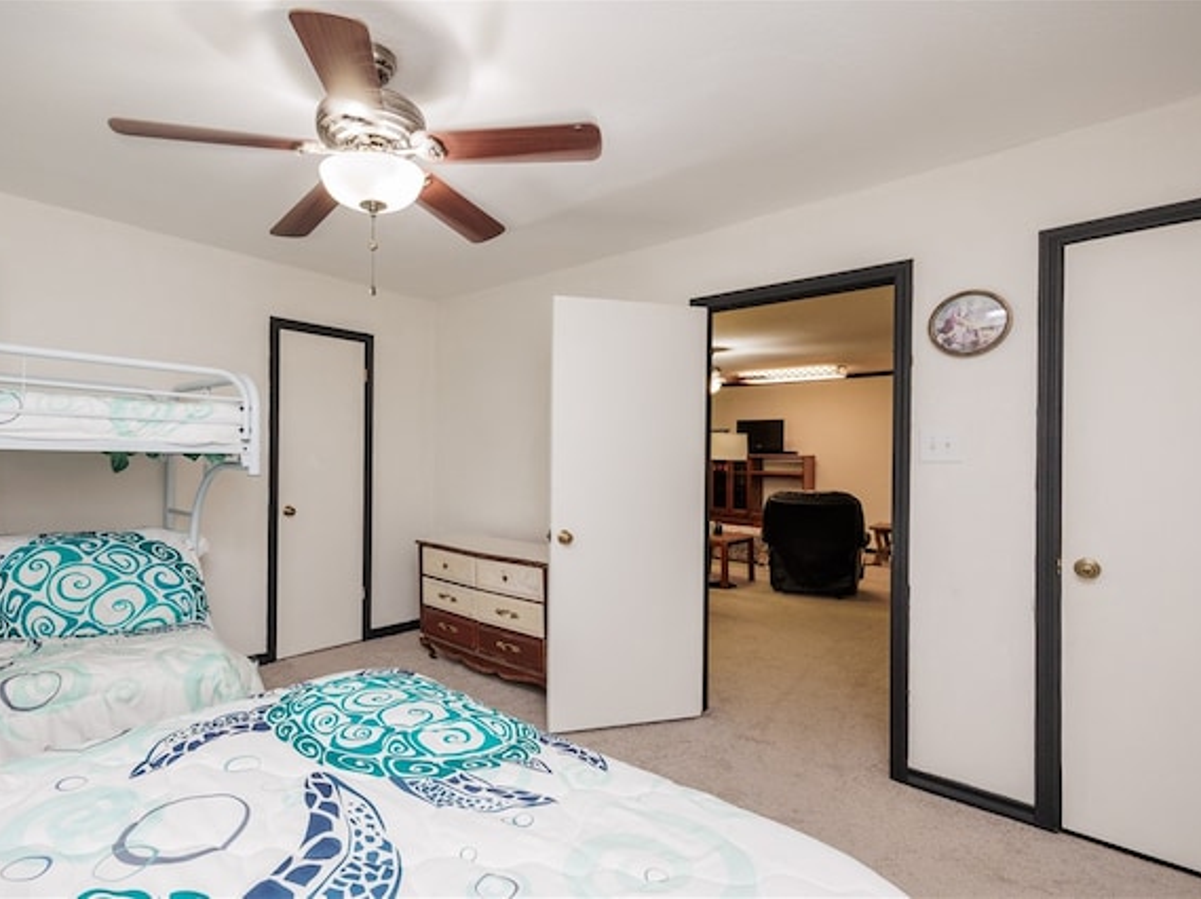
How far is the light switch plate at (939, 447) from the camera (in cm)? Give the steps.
Edges: (919, 447), (965, 446)
True span ~ 17.6 cm
Apparent span = sqrt((965 - 919)**2 + (447 - 446)**2) = 46 px
Focal length ~ 620 px
Distance from the camera = focal length * true span / apparent span = 620 * 17.6 / 46 = 237.2 cm
